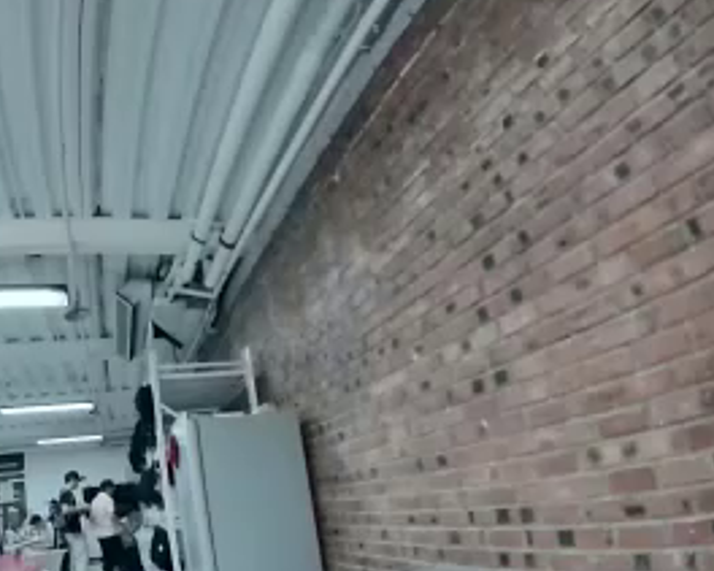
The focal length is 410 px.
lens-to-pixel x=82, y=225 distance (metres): 2.2
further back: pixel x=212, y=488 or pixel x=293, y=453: pixel x=293, y=453
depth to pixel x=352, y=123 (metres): 1.7
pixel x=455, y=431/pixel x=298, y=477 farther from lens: pixel x=298, y=477
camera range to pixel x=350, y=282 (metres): 1.7
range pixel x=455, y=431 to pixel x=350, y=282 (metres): 0.7
